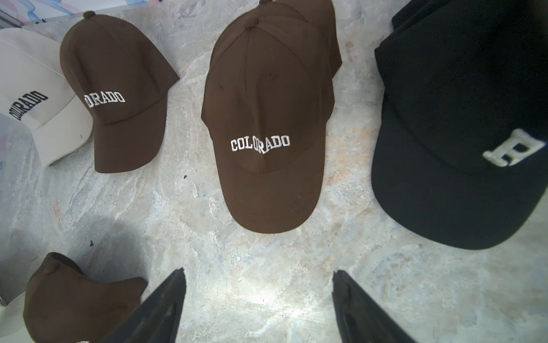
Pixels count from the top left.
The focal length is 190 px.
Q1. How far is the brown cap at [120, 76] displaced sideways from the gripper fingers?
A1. 21.8 cm left.

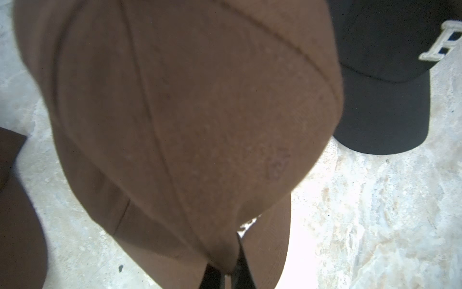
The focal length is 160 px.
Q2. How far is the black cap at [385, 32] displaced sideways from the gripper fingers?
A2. 15.9 cm right.

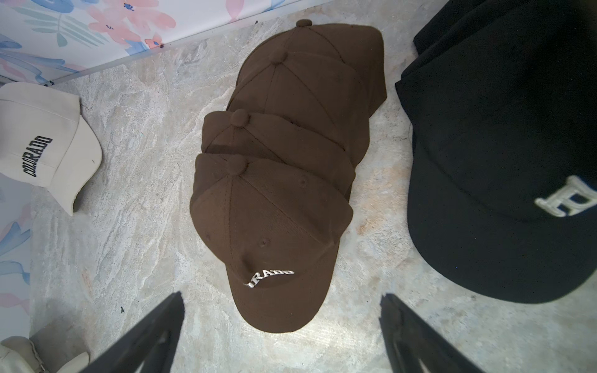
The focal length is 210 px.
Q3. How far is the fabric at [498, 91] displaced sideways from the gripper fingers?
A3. 17.4 cm right.

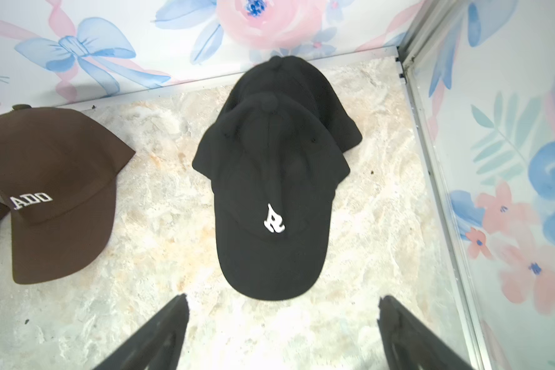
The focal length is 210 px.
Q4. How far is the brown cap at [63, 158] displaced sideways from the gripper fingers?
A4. 29.0 cm left.

